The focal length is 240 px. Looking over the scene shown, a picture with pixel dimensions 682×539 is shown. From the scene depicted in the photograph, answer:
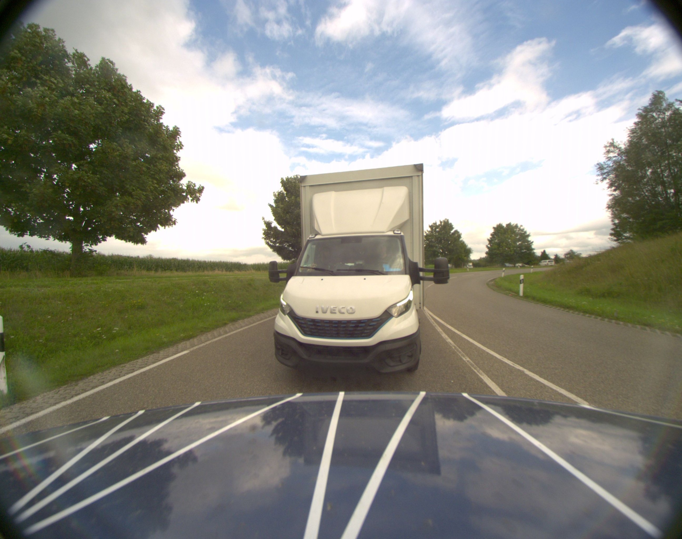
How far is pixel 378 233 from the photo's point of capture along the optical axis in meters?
4.02

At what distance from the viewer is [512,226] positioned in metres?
57.0

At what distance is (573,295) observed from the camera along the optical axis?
12.8 m

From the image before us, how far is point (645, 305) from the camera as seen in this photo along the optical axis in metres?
9.38

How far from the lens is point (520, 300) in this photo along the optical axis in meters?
11.6

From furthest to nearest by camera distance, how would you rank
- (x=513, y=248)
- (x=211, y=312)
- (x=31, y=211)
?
1. (x=513, y=248)
2. (x=31, y=211)
3. (x=211, y=312)

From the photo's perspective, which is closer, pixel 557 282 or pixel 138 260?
pixel 557 282

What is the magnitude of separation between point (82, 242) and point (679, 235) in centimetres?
3170

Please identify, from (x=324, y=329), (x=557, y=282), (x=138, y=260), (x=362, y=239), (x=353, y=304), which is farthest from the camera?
(x=138, y=260)

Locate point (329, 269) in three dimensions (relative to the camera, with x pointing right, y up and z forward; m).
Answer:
(-0.24, 0.05, 4.46)

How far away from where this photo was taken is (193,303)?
8.54 m

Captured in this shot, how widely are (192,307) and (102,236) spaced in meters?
7.23

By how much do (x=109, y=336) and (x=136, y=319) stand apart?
1.03 meters

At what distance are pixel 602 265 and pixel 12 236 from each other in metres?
29.8

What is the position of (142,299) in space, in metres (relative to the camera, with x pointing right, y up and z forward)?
(-6.25, -0.86, 7.50)

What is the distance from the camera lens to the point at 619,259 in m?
14.1

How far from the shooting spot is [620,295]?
10.5 metres

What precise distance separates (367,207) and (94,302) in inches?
305

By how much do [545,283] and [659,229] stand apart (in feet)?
25.4

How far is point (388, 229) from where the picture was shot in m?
4.07

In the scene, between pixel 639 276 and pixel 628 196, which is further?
pixel 628 196

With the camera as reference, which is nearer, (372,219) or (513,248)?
(372,219)

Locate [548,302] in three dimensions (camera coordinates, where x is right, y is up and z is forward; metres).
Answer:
(8.95, -1.29, 10.37)
